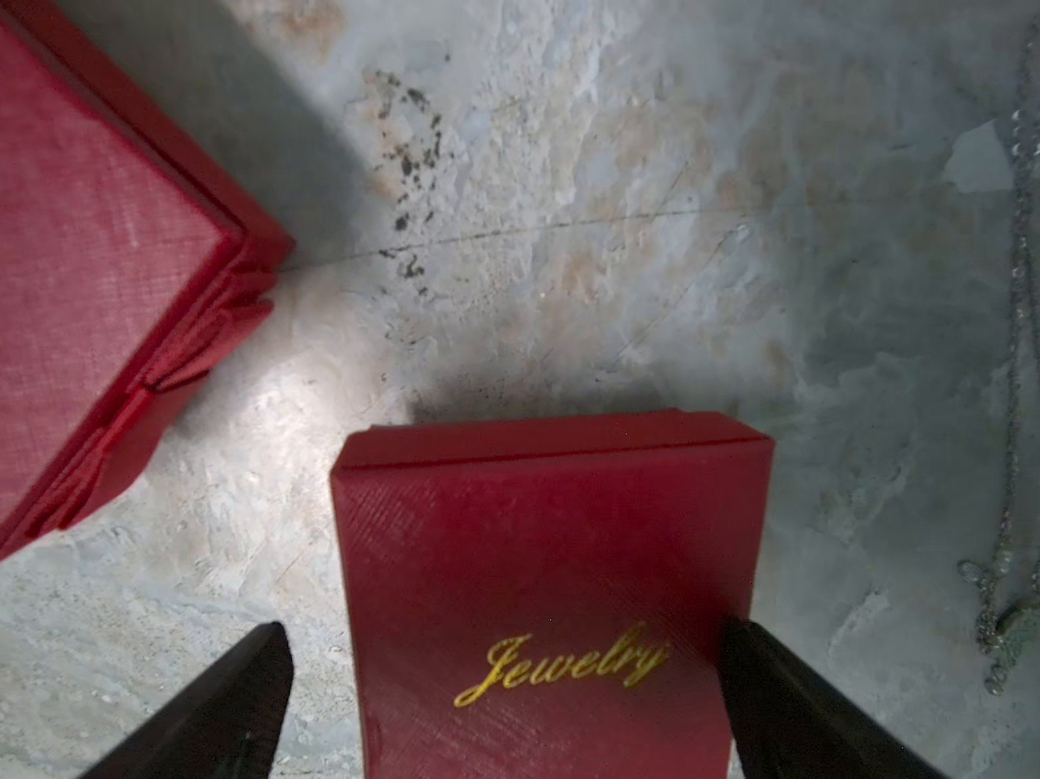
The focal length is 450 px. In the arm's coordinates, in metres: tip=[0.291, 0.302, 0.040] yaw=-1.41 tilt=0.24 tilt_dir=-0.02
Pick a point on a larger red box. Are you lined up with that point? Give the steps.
Larger red box: pixel (4, 276)
Spot straight below the gripper: (498, 649)
Gap right in the image ≈ -0.080 m
Gap up in the image ≈ 0.071 m
Image right, in the arm's axes = (cos(yaw), sin(yaw)) = (cos(-1.41), sin(-1.41)) = (0.160, -0.987)
Image up, in the arm's axes = (-sin(yaw), cos(yaw)) = (0.987, 0.160)
Move = gap right × image right + gap up × image up = -0.080 × (0.160, -0.987) + 0.071 × (0.987, 0.160) = (0.057, 0.090) m
Target = tip + move = (0.291, 0.302) + (0.057, 0.090) = (0.348, 0.392) m
Length of the move = √(0.057² + 0.090²) = 0.107 m
Lined up (within 0.02 m)? 0.107 ≥ 0.02, so no
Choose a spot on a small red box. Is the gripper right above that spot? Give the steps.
Small red box: pixel (542, 586)
Spot straight below the gripper: (498, 649)
Gap right in the image ≈ 0.009 m
Gap up in the image ≈ 0.017 m
Image right, in the arm's axes = (cos(yaw), sin(yaw)) = (cos(-1.41), sin(-1.41)) = (0.160, -0.987)
Image up, in the arm's axes = (-sin(yaw), cos(yaw)) = (0.987, 0.160)
Move = gap right × image right + gap up × image up = 0.009 × (0.160, -0.987) + 0.017 × (0.987, 0.160) = (0.018, -0.006) m
Target = tip + move = (0.291, 0.302) + (0.018, -0.006) = (0.309, 0.296) m
Length of the move = √(0.018² + (-0.006)²) = 0.019 m
Lined up (within 0.02 m)? 0.019 < 0.02, so yes
